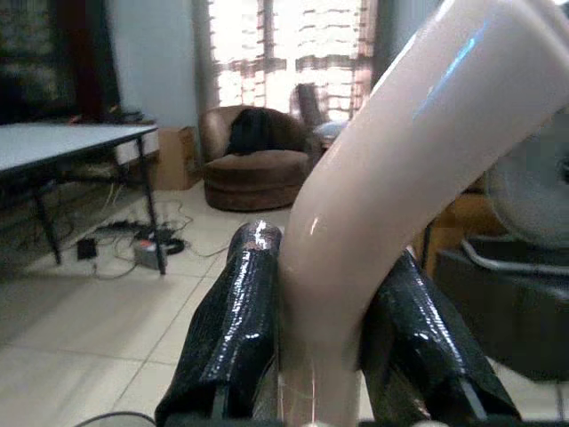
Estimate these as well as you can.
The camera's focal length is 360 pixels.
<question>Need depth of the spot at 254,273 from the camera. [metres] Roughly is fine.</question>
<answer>Approximately 0.07 metres</answer>
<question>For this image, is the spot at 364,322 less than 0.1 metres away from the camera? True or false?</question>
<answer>True</answer>
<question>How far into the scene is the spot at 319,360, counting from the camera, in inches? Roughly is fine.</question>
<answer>Approximately 3 inches</answer>
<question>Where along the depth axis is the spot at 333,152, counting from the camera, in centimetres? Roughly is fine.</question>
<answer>Approximately 7 centimetres</answer>
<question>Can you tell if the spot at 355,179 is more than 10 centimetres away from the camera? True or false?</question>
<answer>False</answer>
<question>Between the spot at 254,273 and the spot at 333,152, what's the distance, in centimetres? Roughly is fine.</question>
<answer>Approximately 3 centimetres</answer>
